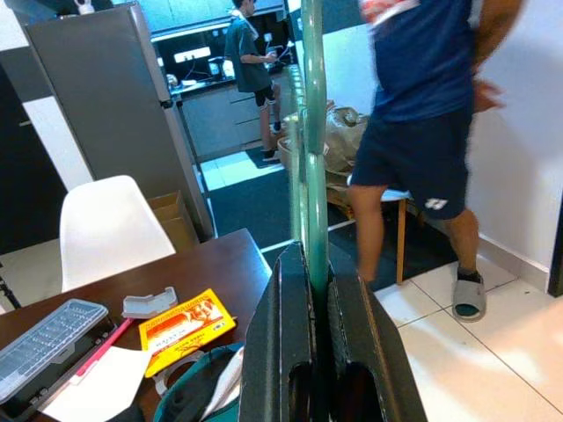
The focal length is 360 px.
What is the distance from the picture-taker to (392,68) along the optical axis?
932 mm

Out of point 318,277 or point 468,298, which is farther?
point 468,298

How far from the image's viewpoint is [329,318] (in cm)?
7.6

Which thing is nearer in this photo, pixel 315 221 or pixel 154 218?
pixel 315 221

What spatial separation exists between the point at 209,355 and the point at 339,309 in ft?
1.349

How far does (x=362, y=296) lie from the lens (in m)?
0.078

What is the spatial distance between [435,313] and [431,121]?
809 millimetres

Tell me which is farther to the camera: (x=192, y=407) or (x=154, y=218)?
(x=154, y=218)

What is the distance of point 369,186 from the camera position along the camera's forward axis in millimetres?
1239

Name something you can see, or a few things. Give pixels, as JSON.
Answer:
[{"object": "kitchen", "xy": [211, 119]}]

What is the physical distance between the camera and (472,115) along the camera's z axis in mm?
966

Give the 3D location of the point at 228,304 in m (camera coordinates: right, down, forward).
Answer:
(-0.080, 0.148, 0.544)

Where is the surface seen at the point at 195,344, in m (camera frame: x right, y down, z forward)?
(-0.109, 0.174, 0.455)

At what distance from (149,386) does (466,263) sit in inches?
49.08

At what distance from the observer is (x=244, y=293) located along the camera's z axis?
1.846ft

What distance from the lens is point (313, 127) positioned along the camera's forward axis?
0.085 meters

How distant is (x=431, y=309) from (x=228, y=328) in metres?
1.179

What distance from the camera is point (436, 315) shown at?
1.389 meters
